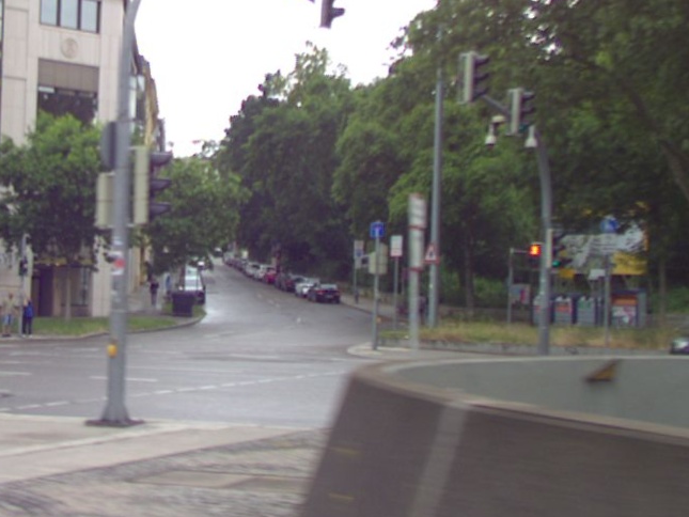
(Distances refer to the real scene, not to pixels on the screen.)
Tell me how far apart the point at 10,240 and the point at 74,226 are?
2.99m

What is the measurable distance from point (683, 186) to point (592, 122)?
4629 millimetres

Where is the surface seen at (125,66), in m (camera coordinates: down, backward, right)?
(-2.29, -12.89, -2.64)

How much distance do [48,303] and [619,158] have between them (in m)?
30.8

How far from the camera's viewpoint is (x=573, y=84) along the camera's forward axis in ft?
105

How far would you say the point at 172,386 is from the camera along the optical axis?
61.7 ft

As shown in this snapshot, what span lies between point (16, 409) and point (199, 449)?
4.93m

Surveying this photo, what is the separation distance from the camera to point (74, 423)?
40.6ft

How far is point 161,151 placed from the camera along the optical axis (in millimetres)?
12649

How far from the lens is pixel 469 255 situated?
5952cm

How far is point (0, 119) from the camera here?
171 feet

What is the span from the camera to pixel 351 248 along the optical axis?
249 ft

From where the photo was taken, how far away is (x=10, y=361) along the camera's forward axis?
25.1 metres

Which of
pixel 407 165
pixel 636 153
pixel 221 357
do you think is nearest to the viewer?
pixel 221 357

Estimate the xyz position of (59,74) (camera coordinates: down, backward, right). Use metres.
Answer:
(-9.53, -54.72, -14.75)

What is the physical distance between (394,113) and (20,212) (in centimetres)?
2000

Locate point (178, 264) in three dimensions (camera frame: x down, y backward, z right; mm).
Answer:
(331, -62158, -9509)

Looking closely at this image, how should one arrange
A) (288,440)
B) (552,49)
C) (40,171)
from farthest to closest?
1. (40,171)
2. (552,49)
3. (288,440)

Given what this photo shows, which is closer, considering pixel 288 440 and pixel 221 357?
pixel 288 440

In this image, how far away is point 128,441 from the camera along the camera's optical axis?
10.8 metres

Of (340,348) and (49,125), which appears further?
(49,125)

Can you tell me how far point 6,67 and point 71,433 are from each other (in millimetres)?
44864
